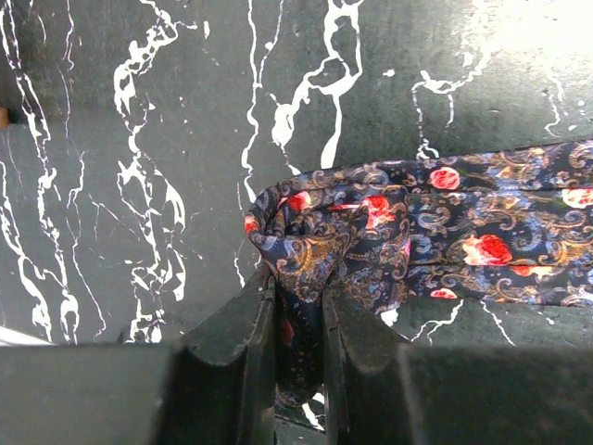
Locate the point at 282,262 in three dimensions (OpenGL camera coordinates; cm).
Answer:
(-0.4, -1.1, -11.4)

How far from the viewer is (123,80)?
9.31 inches

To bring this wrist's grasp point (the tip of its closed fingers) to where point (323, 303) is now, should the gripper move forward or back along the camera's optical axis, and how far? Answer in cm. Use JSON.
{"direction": "back", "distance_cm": 4.5}

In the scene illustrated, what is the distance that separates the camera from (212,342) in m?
0.08

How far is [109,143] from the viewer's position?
0.26 metres

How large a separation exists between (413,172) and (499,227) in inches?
1.68

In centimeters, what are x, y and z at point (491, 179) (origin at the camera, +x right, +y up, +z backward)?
(8.2, 1.8, -16.5)

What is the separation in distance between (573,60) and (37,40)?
0.968 ft

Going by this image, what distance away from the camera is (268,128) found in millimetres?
207

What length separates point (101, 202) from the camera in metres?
0.27

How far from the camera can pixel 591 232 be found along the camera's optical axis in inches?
5.92

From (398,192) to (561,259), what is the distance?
71 mm

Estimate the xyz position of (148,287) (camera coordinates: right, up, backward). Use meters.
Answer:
(-0.101, -0.045, -0.277)

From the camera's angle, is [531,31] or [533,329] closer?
[531,31]

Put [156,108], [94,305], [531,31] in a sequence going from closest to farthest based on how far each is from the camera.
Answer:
1. [531,31]
2. [156,108]
3. [94,305]

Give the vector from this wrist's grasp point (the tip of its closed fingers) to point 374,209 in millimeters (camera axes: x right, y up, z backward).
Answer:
(30, 24, -9)

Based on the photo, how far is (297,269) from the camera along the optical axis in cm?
11.4

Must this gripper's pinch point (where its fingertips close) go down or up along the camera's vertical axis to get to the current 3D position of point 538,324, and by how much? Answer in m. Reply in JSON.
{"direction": "down", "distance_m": 0.027}

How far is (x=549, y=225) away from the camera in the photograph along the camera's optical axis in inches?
6.15

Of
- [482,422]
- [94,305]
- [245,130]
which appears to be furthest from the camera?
[94,305]

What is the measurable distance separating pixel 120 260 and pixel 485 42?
253mm

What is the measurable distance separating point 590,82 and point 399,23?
7.7 centimetres

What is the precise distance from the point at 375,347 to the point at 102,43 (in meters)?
0.24

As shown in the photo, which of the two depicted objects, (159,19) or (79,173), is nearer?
(159,19)

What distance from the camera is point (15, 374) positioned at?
3.2 centimetres

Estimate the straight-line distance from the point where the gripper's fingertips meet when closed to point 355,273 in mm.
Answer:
24

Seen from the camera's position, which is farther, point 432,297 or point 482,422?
point 432,297
